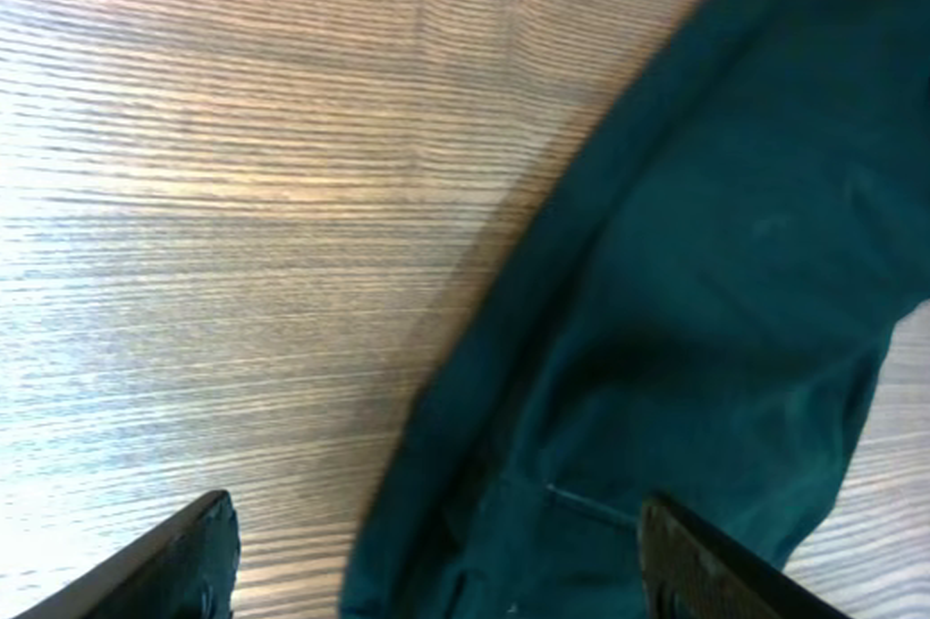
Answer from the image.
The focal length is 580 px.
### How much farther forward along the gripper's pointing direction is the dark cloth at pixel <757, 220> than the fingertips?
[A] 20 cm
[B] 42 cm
[A]

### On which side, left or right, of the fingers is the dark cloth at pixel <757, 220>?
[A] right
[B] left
[A]

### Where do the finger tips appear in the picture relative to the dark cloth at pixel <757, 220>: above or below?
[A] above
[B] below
[B]

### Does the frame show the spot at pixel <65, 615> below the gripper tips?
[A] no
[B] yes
[B]

